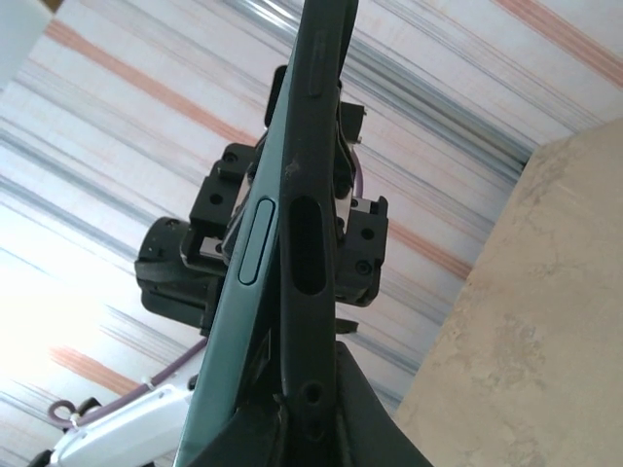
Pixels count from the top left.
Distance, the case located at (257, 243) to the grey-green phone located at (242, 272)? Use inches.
0.3in
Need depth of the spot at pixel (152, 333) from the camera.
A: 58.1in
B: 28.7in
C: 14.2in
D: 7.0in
B
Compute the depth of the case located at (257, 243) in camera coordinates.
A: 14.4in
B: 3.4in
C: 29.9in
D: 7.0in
B
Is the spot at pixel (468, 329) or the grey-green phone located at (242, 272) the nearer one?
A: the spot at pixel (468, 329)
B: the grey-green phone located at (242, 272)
B
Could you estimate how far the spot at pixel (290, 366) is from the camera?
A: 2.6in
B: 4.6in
A
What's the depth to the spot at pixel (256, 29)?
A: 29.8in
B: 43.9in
A
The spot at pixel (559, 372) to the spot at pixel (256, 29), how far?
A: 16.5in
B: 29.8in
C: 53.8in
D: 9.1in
B
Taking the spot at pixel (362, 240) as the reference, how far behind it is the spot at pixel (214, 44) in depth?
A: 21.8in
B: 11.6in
A
